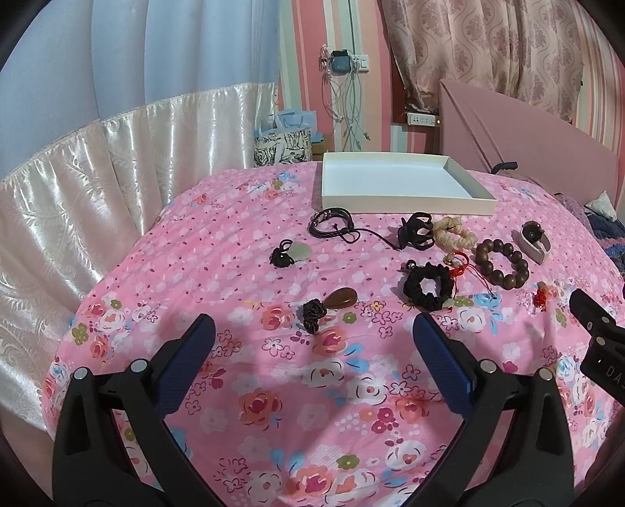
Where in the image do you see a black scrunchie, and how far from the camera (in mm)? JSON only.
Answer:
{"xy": [428, 286], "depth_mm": 249}

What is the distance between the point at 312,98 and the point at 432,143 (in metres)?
0.647

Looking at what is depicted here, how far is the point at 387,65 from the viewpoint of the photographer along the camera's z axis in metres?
0.842

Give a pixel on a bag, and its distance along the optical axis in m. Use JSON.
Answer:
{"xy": [283, 145], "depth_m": 0.770}

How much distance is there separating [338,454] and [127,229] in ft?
1.479

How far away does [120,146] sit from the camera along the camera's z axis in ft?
0.954

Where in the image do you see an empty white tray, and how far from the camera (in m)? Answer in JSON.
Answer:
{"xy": [406, 204], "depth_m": 0.361}

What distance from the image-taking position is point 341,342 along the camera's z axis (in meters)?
0.207

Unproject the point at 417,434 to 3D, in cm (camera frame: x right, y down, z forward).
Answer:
(7.9, 14.0, 12.8)

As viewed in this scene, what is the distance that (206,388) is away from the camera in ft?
0.560

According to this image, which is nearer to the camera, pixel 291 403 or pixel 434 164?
pixel 291 403

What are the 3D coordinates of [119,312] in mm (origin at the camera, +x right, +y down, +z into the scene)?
(-239, 79, 222)

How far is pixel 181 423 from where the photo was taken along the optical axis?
0.141 metres

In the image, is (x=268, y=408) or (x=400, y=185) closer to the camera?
(x=268, y=408)

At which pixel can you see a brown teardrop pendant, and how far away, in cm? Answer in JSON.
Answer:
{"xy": [341, 298], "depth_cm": 24.4}

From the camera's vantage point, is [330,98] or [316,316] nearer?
[316,316]

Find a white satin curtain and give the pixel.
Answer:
[98, 187]

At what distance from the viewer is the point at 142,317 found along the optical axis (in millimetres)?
212

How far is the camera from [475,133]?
857 mm

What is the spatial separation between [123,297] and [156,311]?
0.082 m

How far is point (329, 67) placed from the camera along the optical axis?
0.886 m

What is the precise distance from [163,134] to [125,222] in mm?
220
